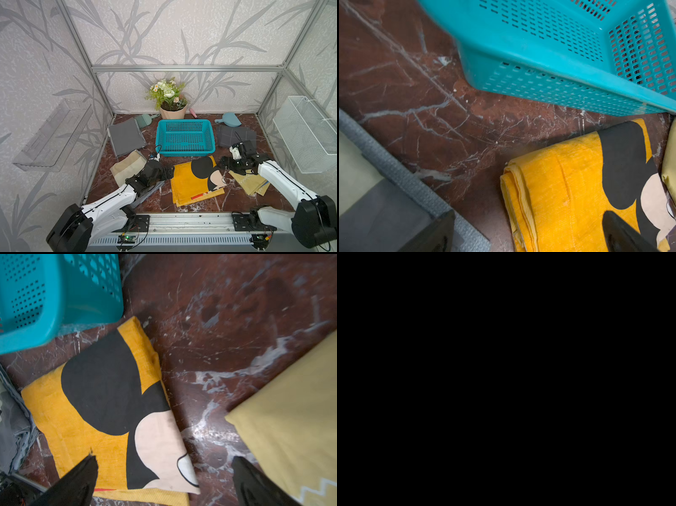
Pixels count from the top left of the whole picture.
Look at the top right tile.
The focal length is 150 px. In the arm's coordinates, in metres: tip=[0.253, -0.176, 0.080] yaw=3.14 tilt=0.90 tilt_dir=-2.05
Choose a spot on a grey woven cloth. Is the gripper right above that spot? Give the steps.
Grey woven cloth: at (405, 181)
Going straight down, the gripper lands at: (493, 205)
Offset right in the image ≈ -0.074 m
Offset up in the image ≈ 0.021 m
Image right, in the arm's axes = (cos(yaw), sin(yaw)) = (cos(3.14), sin(3.14)) = (-1.000, 0.002)
Image up, in the arm's axes = (-sin(yaw), cos(yaw)) = (-0.002, -1.000)
Move = offset right × image right + offset up × image up = -0.074 × (-1.000, 0.002) + 0.021 × (-0.002, -1.000) = (0.074, -0.021) m
Target = tip + move = (0.253, -0.176) + (0.074, -0.021) = (0.327, -0.197) m
Distance to move = √(0.074² + (-0.021)²) = 0.077 m
Lined up (within 0.02 m)? 0.077 ≥ 0.02, so no
